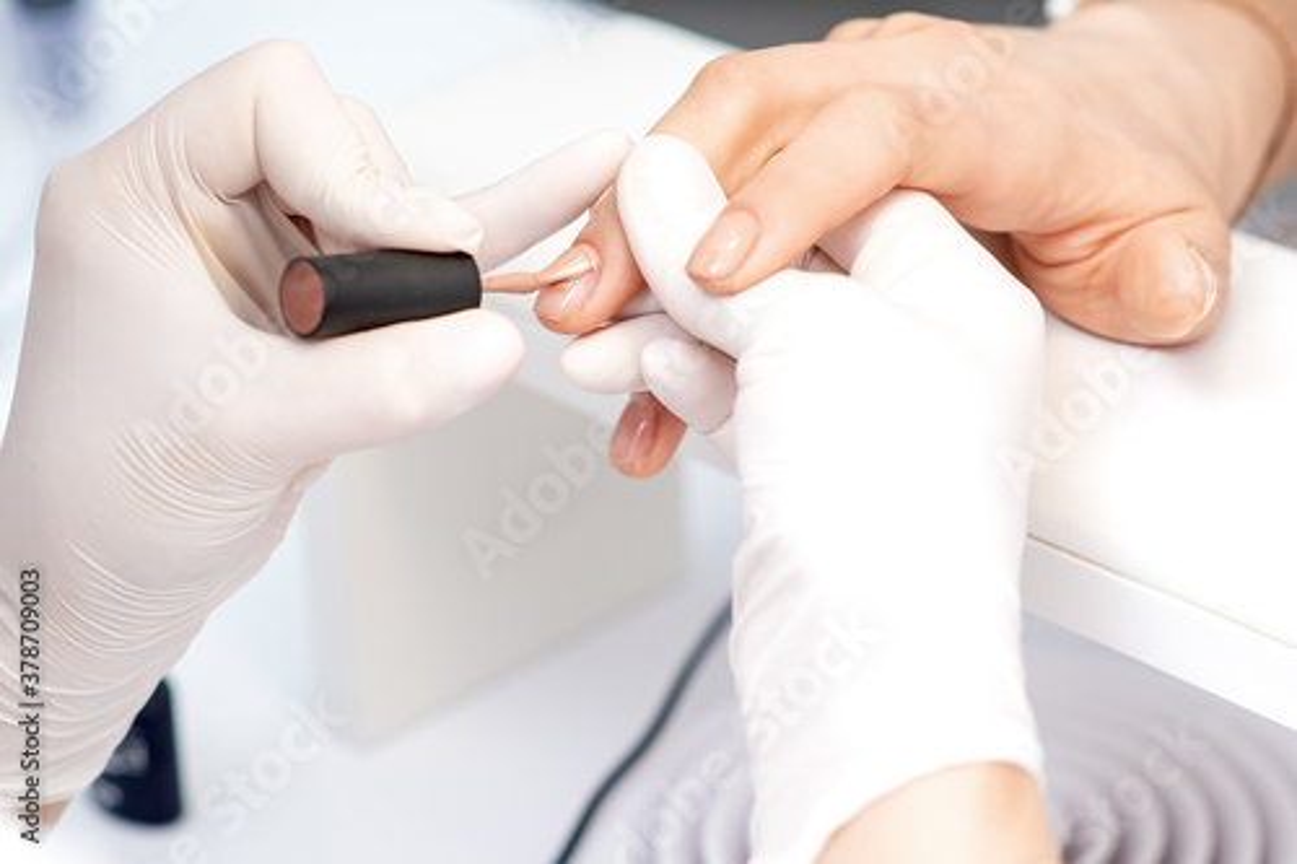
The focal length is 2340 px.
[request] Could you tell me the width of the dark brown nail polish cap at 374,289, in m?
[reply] approx. 0.018 meters
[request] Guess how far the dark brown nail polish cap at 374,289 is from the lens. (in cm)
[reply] approx. 56.5 centimeters
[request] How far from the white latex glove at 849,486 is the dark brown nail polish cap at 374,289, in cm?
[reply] approx. 12.4 centimeters
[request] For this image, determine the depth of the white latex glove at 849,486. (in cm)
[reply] approx. 54.0 centimeters
